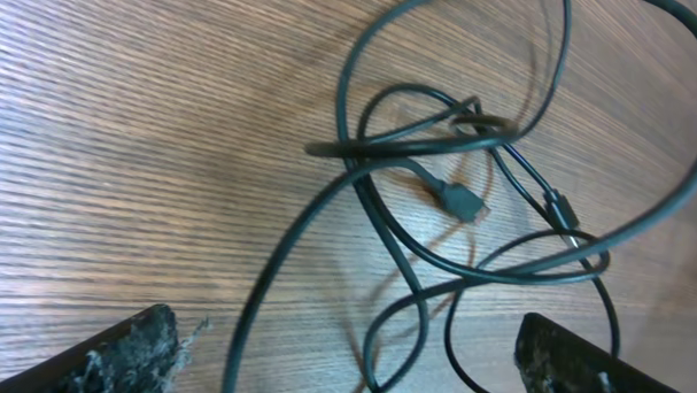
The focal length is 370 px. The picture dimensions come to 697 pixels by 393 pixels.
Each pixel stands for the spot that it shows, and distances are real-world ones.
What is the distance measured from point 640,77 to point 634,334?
23.2cm

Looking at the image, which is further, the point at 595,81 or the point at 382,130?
the point at 595,81

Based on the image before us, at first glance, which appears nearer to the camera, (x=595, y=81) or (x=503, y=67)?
(x=503, y=67)

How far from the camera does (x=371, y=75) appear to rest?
0.164 metres

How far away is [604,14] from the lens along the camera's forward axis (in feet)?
0.842

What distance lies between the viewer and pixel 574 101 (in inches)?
9.81

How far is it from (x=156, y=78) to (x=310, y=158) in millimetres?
61

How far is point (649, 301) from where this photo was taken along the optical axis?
13.81 inches

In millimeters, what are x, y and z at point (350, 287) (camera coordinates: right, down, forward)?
(1, 42, 170)

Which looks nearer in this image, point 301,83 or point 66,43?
point 66,43

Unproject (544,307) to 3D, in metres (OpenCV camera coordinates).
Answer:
(0.137, 0.077, 0.256)

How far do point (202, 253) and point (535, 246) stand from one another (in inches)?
8.13

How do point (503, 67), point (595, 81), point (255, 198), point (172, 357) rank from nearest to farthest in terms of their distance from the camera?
1. point (172, 357)
2. point (255, 198)
3. point (503, 67)
4. point (595, 81)

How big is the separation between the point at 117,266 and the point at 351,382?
11.5 cm

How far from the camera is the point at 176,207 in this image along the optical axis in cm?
12.9

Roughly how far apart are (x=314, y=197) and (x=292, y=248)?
0.023 meters

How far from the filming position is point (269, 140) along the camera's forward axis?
0.470 ft

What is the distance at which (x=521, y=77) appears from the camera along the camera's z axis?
0.218 m

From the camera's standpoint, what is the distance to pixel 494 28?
7.91 inches

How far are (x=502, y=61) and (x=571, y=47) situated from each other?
0.072m

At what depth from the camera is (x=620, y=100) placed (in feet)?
0.924

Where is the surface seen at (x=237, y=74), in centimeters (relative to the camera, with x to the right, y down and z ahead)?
(-4.0, -4.4, 13.5)

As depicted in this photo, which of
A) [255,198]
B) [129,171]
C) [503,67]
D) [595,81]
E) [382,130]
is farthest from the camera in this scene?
[595,81]
